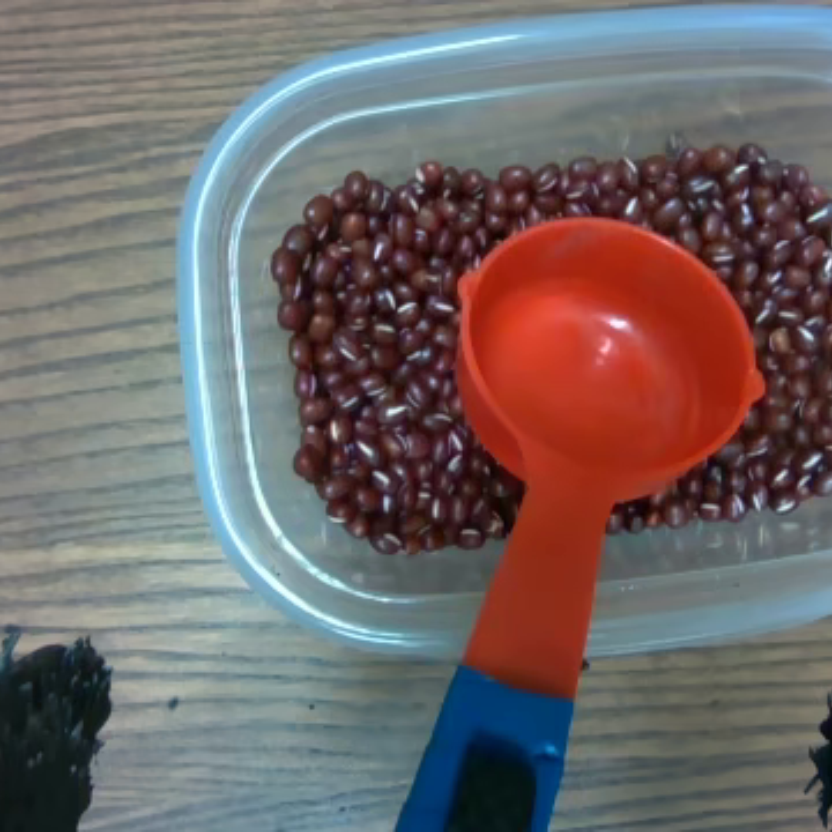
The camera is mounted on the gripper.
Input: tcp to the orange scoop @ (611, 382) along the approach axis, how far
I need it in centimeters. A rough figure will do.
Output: 9
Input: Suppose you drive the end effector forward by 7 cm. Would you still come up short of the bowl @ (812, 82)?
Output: yes
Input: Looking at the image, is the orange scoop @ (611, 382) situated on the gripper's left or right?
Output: right
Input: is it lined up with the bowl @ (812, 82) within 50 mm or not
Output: no
